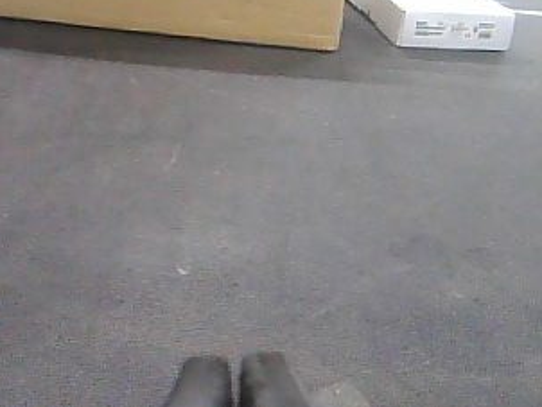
(1) The point at (6, 321) or the point at (291, 99): which one is nearer the camera?
Solution: point at (6, 321)
(2) Would you say the point at (404, 207) sits under 100 centimetres away from the camera?
Solution: Yes.
(3) whats closer to the camera the point at (67, 210) or the point at (422, 126)
Solution: point at (67, 210)
(4) Any idea how far the point at (291, 99) is from the point at (212, 25), in centimeters? Digits only.
Solution: 21.8
(5) Quick one: depth of the point at (327, 13), in centimeters? Digits only.
Solution: 99.6
(6) Tell me the distance from the camera to the point at (212, 25). [centimeters] Digits only.
Solution: 100.6
